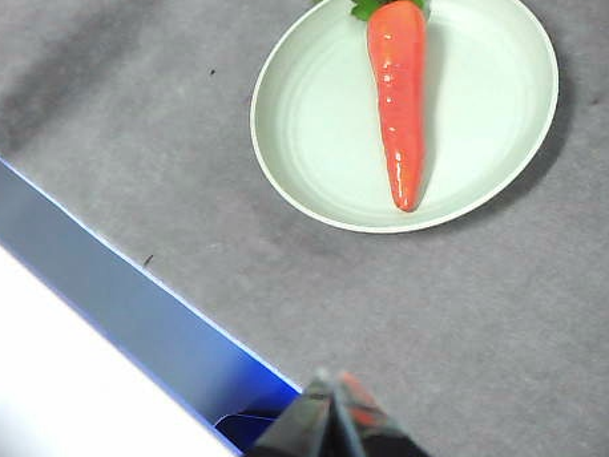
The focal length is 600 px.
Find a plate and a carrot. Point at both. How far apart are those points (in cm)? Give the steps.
Plate: pixel (484, 105), depth ≈ 39.5 cm
Carrot: pixel (396, 96), depth ≈ 37.7 cm
Gap in the image plane ≈ 6.0 cm
Depth gap = 39.5 - 37.7 = 1.8 cm
Total distance = √(gap in the image plane² + depth gap²) = √(6.0² + 1.8²) = 6.3 cm
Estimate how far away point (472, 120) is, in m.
0.394
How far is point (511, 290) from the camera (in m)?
0.353
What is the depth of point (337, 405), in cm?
11.3
